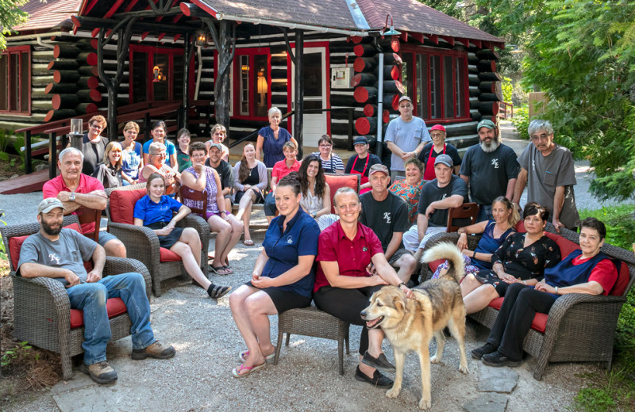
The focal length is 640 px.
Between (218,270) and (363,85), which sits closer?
(218,270)

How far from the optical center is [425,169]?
8.36m

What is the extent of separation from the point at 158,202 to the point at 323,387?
122 inches

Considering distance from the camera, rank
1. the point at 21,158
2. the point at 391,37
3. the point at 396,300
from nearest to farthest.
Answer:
the point at 396,300 → the point at 391,37 → the point at 21,158

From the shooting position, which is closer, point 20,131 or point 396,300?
point 396,300

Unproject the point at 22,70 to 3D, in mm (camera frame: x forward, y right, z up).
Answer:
(15672, -7255, 3349)

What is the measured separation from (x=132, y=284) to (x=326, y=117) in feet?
31.3

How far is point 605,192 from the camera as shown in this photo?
6.57 meters

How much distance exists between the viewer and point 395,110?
12766 millimetres

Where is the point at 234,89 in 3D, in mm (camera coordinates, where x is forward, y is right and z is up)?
(15750, -2051, 2875)

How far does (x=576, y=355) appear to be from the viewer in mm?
4789

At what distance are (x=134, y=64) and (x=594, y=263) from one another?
13068 millimetres

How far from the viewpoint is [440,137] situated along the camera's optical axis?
318 inches

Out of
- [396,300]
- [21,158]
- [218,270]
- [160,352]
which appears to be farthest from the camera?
[21,158]

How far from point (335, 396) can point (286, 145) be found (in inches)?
173

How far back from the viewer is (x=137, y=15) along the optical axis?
39.0ft

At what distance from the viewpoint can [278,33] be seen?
14.2 meters

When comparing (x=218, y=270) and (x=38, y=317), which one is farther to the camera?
(x=218, y=270)

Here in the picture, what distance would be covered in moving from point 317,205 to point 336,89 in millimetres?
6805

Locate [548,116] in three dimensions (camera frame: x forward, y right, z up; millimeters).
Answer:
(7121, 2578, 1007)

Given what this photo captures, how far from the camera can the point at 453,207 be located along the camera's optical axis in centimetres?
646

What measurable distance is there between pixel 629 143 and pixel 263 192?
16.0 ft

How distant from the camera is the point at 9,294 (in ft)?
19.6
